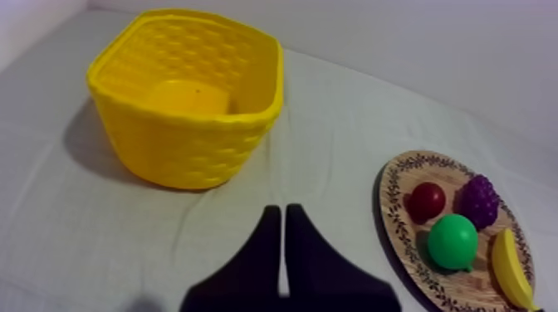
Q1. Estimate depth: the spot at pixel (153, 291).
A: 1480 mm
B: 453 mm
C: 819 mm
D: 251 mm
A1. D

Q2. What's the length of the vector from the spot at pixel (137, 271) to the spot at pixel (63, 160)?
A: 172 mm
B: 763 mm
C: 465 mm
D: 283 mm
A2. A

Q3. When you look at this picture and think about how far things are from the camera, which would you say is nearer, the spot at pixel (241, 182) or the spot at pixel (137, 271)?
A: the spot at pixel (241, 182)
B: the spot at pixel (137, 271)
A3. B

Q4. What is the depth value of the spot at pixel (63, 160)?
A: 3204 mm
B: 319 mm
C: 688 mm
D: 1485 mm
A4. B

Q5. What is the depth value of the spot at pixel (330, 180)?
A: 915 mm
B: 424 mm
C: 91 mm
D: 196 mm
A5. B

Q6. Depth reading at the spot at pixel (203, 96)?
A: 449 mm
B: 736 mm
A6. A

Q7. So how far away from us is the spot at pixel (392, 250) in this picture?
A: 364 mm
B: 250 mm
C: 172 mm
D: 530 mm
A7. A

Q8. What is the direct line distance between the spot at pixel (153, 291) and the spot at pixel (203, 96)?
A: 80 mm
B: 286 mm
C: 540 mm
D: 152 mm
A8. B

